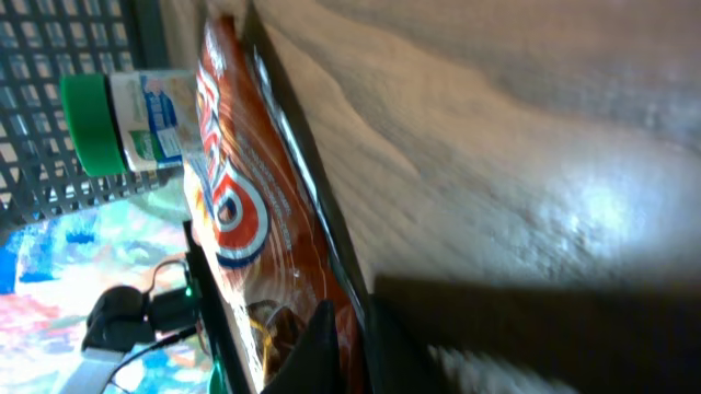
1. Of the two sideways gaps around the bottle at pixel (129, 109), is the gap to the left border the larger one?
no
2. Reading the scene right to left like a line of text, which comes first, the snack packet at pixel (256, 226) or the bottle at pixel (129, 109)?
the snack packet
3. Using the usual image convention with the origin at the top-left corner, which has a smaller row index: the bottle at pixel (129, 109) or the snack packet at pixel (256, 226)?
the bottle
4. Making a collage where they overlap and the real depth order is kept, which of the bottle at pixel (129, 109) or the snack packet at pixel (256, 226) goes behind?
the bottle
